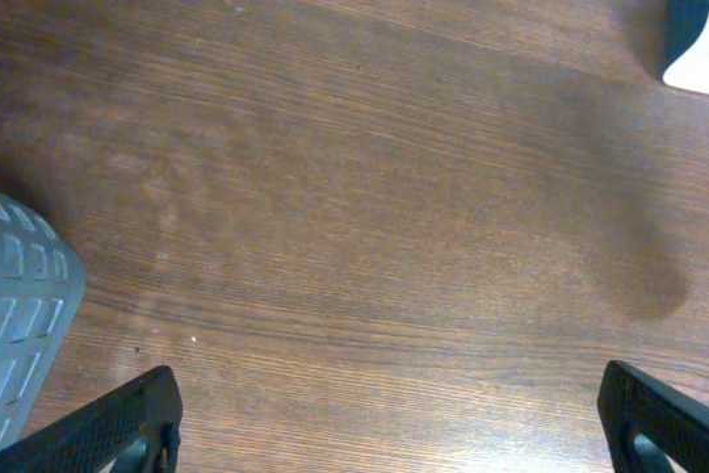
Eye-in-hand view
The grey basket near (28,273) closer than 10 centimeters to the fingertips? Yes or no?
no
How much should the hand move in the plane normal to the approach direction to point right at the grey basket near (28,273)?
18.2 centimeters to the left, 3.7 centimeters down
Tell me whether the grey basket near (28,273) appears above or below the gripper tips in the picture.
above
